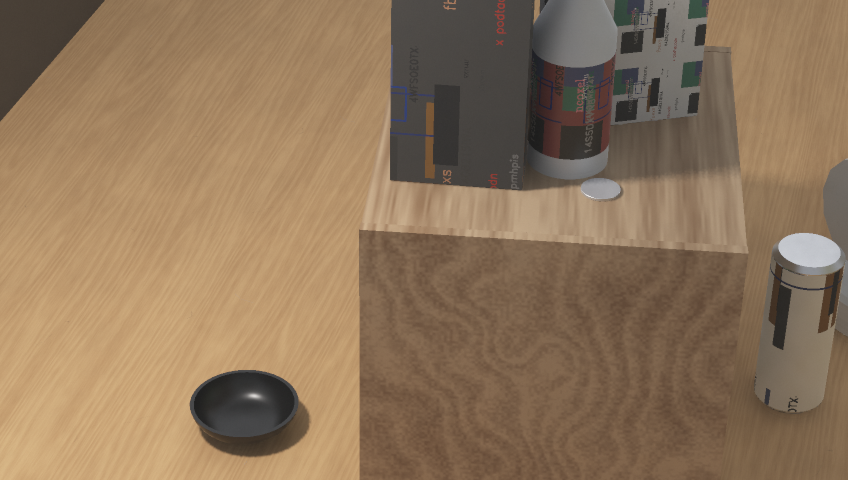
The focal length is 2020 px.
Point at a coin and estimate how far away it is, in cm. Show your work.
Pixel: (600, 189)
Edge pixels: (581, 189), (620, 189)
Span in the image = 620 − 581 = 39 px
Actual span ≈ 2.5 cm
Distance = focal length × actual span ÷ span in the image = 2020 × 2.5 ÷ 39 = 129.5 cm
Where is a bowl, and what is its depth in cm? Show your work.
Pixel: (244, 406)
Edge pixels: (190, 407), (297, 407)
Span in the image = 297 − 190 = 107 px
Actual span ≈ 7.9 cm
Distance = focal length × actual span ÷ span in the image = 2020 × 7.9 ÷ 107 = 149.1 cm
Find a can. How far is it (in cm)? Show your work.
Pixel: (798, 322)
Edge pixels: (784, 412), (812, 234)
Span in the image = √((812 − 784)² + (412 − 234)²) = 180 px
Actual span ≈ 14.0 cm
Distance = focal length × actual span ÷ span in the image = 2020 × 14.0 ÷ 180 = 157.1 cm
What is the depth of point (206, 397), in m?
1.506
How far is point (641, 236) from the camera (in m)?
1.257
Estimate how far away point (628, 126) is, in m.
1.370
